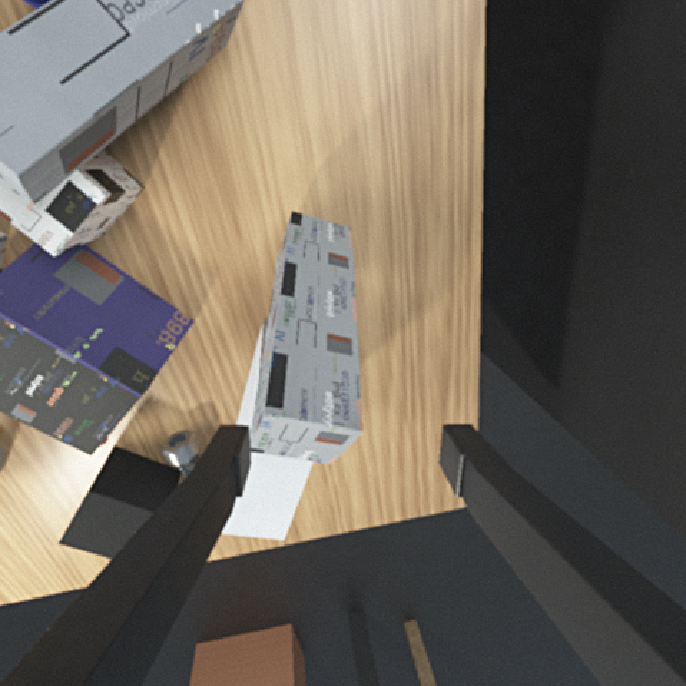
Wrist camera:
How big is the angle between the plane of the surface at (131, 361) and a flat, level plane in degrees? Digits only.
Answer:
49
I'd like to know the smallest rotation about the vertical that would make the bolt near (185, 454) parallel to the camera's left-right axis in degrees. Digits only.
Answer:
78
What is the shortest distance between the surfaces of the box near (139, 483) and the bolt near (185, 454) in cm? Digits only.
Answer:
0.8
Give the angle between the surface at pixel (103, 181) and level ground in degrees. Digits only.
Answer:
90
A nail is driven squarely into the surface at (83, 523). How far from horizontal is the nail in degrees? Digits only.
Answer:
90
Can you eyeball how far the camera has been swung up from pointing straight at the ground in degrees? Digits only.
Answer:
29
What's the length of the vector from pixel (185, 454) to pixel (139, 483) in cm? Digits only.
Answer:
5.2
